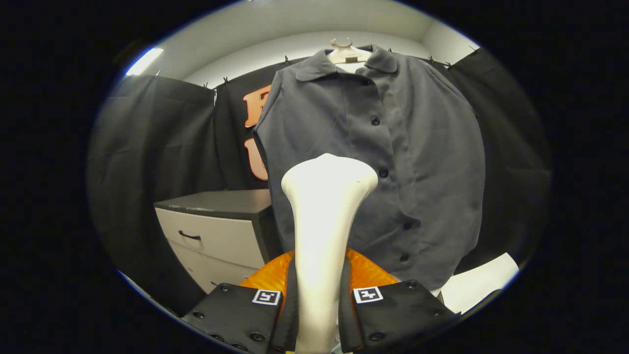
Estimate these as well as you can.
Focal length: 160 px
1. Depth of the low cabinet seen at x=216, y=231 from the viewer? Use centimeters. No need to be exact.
It's roughly 31cm from the lens.
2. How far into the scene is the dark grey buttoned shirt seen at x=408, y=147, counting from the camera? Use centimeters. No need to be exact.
23cm, roughly.
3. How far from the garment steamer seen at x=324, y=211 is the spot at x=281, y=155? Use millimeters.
Best guess: 181mm.
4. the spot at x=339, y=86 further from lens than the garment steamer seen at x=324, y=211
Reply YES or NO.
YES.
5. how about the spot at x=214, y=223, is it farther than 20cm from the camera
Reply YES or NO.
YES.
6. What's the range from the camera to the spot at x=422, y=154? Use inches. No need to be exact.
That's 9in.
